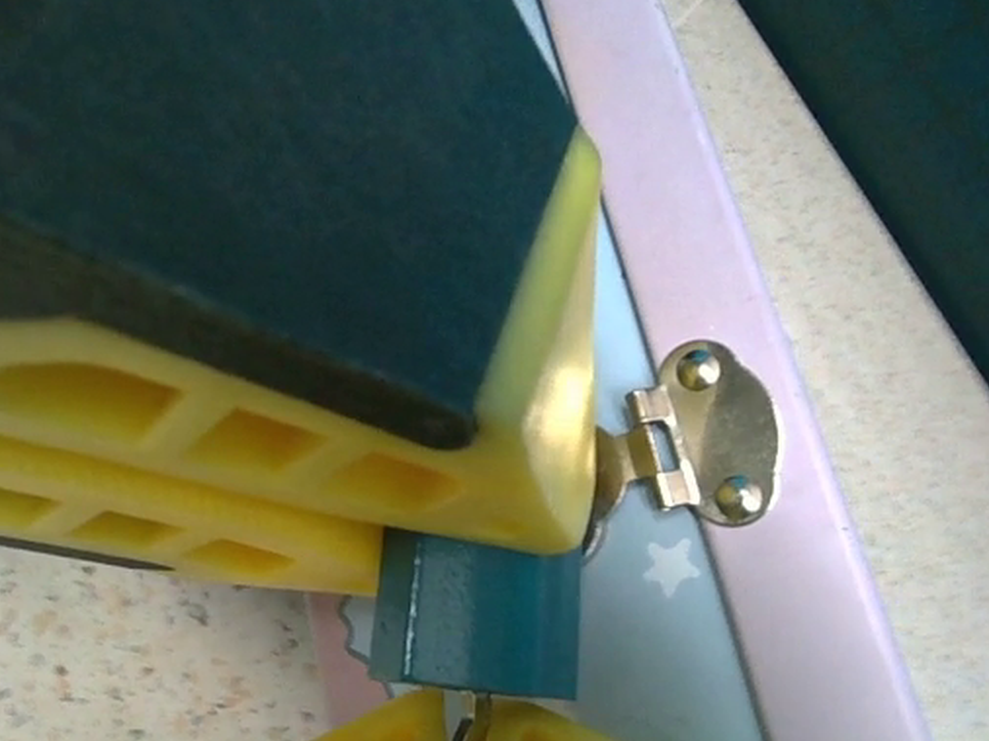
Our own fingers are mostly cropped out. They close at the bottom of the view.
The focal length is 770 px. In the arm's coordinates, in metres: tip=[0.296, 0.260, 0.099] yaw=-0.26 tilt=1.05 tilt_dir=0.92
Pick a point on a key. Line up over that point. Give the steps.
Key: at (464, 722)
Going straight down, the gripper lands at: (471, 739)
Gap right in the image: about -0.006 m
Gap up in the image: about 0.000 m
Image right, in the arm's axes = (cos(yaw), sin(yaw)) = (cos(-0.26), sin(-0.26)) = (0.966, -0.257)
Image up, in the arm's axes = (-sin(yaw), cos(yaw)) = (0.257, 0.966)
Move = gap right * image right + gap up * image up = -0.006 * (0.966, -0.257) + 0.000 * (0.257, 0.966) = (-0.006, 0.002) m
Goal = tip + move = (0.296, 0.260) + (-0.006, 0.002) = (0.290, 0.262) m
Distance to move = sqrt((-0.006)^2 + 0.002^2) = 0.006 m
Already lined up (within 0.02 m)? 0.006 < 0.02, so yes
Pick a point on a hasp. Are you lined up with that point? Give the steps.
Hasp: at (712, 433)
Going straight down, the gripper lands at: (471, 739)
Gap right in the image: about 0.020 m
Gap up in the image: about 0.035 m
Image right, in the arm's axes = (cos(yaw), sin(yaw)) = (cos(-0.26), sin(-0.26)) = (0.966, -0.257)
Image up, in the arm's axes = (-sin(yaw), cos(yaw)) = (0.257, 0.966)
Move = gap right * image right + gap up * image up = 0.020 * (0.966, -0.257) + 0.035 * (0.257, 0.966) = (0.028, 0.029) m
Goal = tip + move = (0.296, 0.260) + (0.028, 0.029) = (0.324, 0.289) m
Distance to move = sqrt(0.028^2 + 0.029^2) = 0.040 m
Lined up (within 0.02 m)? 0.040 >= 0.02, so no
